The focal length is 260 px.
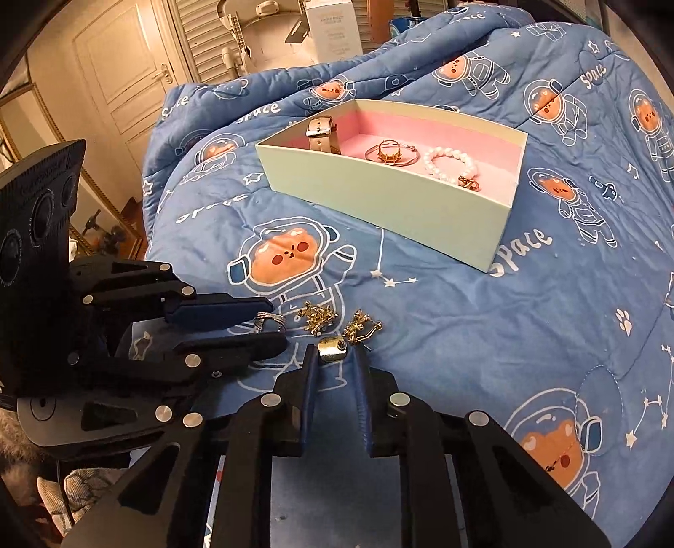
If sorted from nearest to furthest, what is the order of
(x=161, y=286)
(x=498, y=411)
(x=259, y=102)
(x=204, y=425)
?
(x=204, y=425), (x=498, y=411), (x=161, y=286), (x=259, y=102)

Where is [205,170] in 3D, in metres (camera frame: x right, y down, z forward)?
(-0.160, -0.138, 0.264)

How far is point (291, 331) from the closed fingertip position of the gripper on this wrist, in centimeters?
2.7

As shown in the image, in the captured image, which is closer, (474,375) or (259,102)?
(474,375)

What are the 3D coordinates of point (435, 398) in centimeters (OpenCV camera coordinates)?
(4.3, 5.0, 9.9)

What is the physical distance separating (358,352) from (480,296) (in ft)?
0.239

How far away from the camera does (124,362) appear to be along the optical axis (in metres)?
0.077

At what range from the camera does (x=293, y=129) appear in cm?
20.8

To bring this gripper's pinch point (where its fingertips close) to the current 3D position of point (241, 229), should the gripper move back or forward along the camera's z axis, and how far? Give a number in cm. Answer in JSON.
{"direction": "forward", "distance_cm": 5.7}

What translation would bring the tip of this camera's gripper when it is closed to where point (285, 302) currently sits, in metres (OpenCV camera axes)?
(-0.029, -0.026, 0.013)

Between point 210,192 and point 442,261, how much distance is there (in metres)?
0.226

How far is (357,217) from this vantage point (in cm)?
17.5

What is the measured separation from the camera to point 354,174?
14.8 centimetres

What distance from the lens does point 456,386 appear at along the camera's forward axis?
3.96 inches

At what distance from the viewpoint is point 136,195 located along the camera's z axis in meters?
1.753

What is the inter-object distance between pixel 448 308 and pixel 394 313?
0.093 feet

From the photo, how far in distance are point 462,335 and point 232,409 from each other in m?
0.115

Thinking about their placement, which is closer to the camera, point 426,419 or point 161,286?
point 426,419

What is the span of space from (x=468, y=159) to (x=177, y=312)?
26.1 cm

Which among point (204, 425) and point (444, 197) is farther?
point (444, 197)

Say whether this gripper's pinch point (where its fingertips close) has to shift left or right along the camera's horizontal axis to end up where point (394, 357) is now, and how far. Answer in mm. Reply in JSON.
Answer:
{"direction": "right", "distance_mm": 26}

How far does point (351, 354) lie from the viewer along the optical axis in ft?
0.382

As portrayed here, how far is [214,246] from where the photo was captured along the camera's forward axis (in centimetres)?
17.9

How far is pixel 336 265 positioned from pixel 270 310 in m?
0.046

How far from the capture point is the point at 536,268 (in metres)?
0.126

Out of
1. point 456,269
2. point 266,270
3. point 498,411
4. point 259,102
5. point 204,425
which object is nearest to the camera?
point 204,425

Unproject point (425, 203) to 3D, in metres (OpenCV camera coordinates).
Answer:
(0.048, -0.044, 0.130)
